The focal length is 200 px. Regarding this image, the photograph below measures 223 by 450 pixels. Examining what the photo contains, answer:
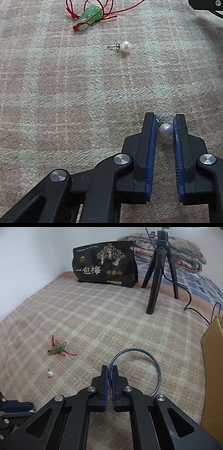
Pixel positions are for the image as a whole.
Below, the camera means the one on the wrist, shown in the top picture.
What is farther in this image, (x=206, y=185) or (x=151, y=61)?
(x=151, y=61)

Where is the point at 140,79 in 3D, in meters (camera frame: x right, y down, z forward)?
(0.020, -0.023, 0.141)

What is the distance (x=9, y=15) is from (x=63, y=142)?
5.14 inches

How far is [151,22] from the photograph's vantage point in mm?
162

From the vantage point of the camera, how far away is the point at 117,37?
0.509ft

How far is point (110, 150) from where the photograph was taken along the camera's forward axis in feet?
0.406

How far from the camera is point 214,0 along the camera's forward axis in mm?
128

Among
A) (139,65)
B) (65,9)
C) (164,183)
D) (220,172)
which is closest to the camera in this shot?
(220,172)

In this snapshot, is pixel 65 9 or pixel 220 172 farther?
pixel 65 9

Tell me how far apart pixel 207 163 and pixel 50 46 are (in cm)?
13.7

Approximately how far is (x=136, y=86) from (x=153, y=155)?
0.062m

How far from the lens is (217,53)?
150 millimetres

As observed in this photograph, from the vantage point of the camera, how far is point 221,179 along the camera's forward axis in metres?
0.063

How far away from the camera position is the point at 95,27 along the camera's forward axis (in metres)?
0.159

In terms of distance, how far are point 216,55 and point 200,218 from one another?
129 mm

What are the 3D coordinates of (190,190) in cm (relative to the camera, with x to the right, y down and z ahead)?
(2.7, 3.0, 6.8)

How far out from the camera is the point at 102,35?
0.156 metres
